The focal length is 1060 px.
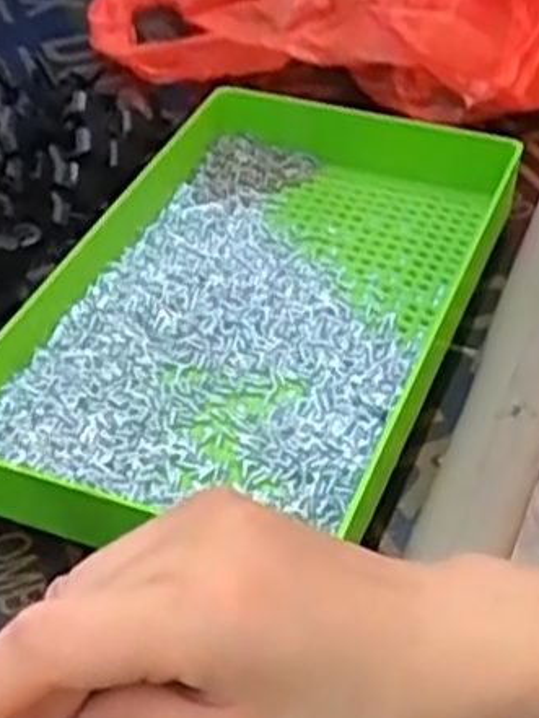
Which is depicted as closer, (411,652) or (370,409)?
(411,652)

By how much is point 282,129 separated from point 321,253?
7.8 cm

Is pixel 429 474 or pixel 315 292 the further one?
pixel 315 292

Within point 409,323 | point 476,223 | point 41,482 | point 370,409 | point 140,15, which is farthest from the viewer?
point 140,15

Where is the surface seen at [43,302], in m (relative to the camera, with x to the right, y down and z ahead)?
(-0.087, -0.021, 0.415)

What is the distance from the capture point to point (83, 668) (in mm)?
218

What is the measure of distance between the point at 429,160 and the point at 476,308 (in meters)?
0.08

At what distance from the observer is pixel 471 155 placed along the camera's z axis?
471mm

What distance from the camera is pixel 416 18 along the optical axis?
20.64 inches

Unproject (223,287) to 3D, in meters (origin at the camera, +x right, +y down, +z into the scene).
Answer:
(-0.018, -0.028, 0.430)

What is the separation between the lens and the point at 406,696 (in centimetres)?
24.7

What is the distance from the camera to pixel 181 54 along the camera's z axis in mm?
573

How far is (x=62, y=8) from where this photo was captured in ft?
2.18

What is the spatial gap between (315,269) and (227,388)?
3.01 inches

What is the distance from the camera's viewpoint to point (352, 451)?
0.36 meters

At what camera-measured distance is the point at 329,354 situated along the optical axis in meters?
0.40

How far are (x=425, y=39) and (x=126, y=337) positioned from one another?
22.5cm

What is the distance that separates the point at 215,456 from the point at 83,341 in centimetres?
7.6

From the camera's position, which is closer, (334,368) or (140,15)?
(334,368)

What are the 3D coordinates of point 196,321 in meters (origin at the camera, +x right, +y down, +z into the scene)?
(-0.028, -0.014, 0.417)

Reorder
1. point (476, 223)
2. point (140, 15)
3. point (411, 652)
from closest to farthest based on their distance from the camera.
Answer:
point (411, 652)
point (476, 223)
point (140, 15)

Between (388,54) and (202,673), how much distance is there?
1.241ft

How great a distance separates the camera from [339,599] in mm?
240
